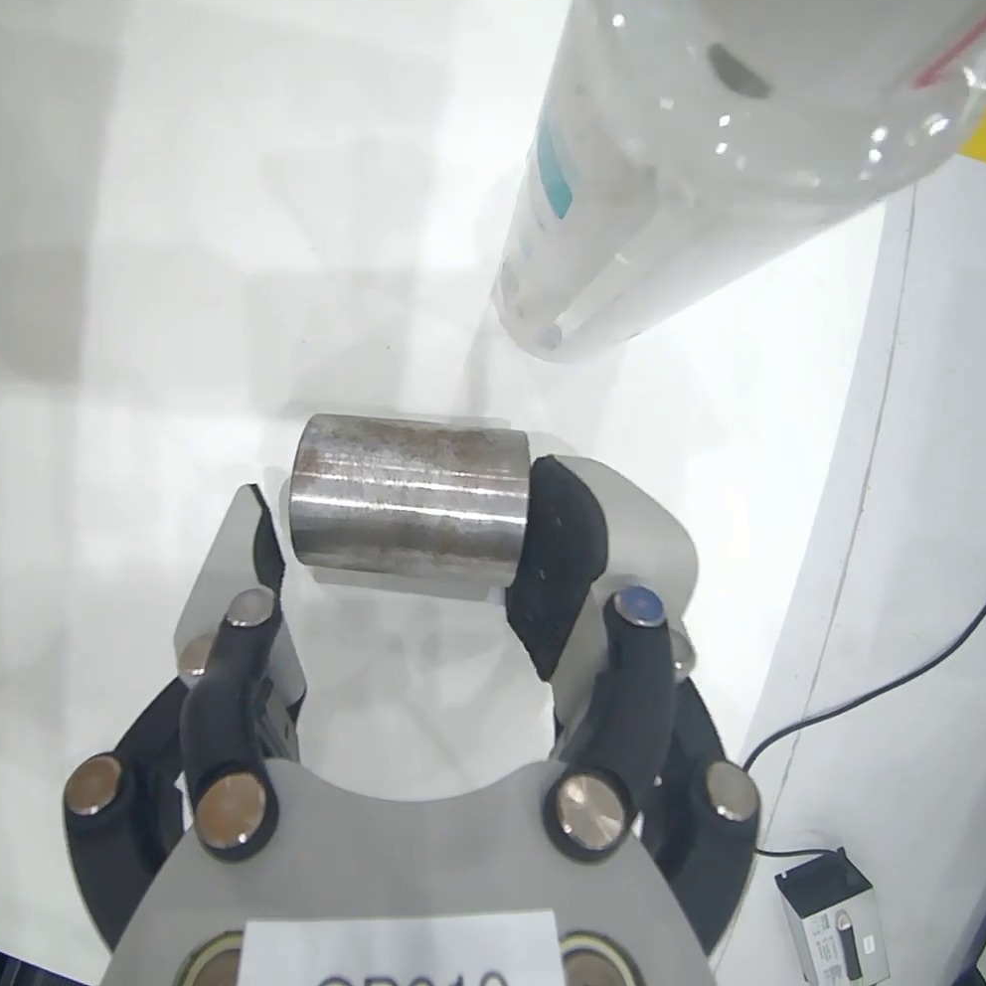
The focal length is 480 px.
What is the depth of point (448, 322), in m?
0.13
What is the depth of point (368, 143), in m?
0.13
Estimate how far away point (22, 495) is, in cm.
14.8
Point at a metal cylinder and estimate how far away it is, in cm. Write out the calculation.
Location: (418, 500)
Edges: (289, 488), (527, 509)
Size in pixels = sqrt((527 - 289)^2 + (509 - 488)^2) = 239 px
True size ≈ 5.3 cm
Depth = focal length * true size / size in pixels = 480 * 5.3 / 239 = 10.6 cm
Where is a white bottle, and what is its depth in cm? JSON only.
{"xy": [737, 95], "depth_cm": 3.5}
